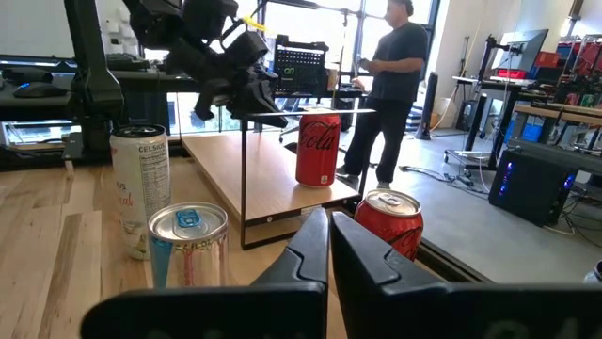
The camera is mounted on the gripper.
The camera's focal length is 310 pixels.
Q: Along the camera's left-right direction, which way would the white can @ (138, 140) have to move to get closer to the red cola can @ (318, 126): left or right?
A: right
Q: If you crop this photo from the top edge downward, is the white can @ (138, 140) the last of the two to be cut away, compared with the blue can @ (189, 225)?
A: no
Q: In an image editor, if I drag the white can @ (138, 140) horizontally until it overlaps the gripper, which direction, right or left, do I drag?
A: right
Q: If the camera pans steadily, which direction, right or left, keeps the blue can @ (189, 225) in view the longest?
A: left
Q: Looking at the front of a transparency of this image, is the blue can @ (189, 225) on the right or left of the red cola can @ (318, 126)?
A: left
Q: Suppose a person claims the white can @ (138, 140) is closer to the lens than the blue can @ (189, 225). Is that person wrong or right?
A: wrong
